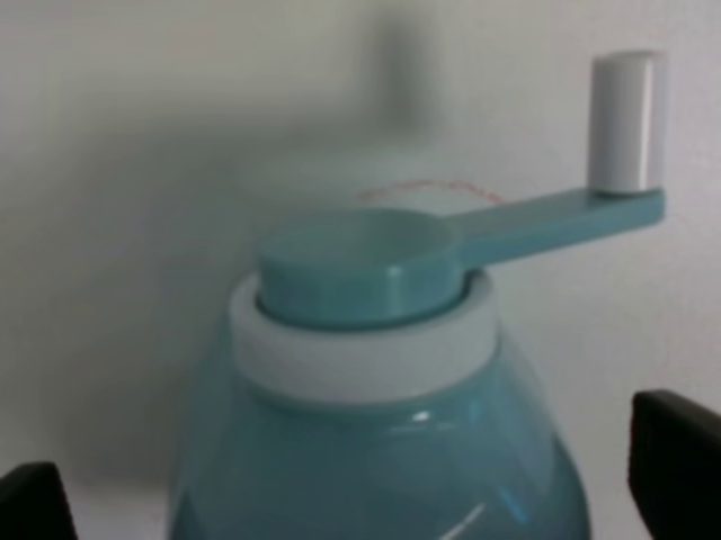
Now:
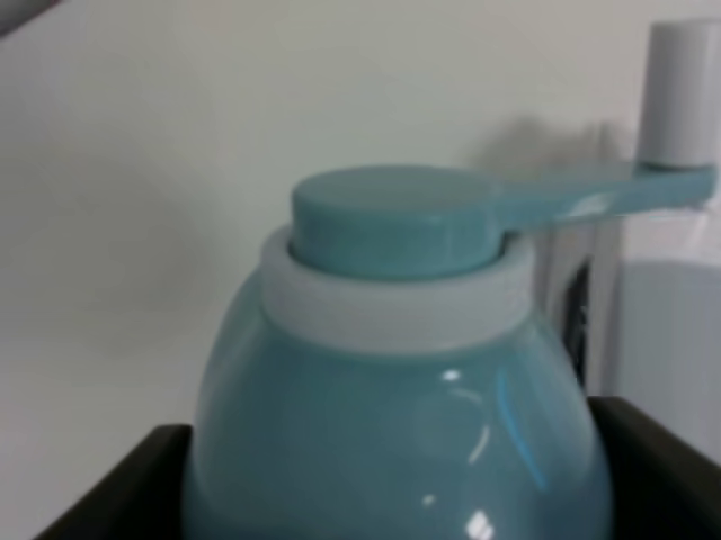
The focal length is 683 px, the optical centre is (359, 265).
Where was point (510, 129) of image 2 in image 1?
out of view
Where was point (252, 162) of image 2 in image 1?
out of view
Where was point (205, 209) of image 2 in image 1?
out of view
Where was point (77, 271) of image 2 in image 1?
out of view
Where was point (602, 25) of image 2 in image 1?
out of view
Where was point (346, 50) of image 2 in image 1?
out of view
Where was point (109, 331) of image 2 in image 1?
out of view
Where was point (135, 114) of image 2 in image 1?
out of view
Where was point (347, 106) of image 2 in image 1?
out of view
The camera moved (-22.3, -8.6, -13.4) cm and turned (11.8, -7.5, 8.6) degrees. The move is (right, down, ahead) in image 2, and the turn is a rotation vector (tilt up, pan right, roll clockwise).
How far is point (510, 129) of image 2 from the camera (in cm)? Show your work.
Same point in image 1: out of view, so can't triangulate
Depth by eye ≈ 26.2 cm
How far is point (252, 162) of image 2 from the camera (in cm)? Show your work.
Same point in image 1: out of view, so can't triangulate
Depth by eye ≈ 26.7 cm
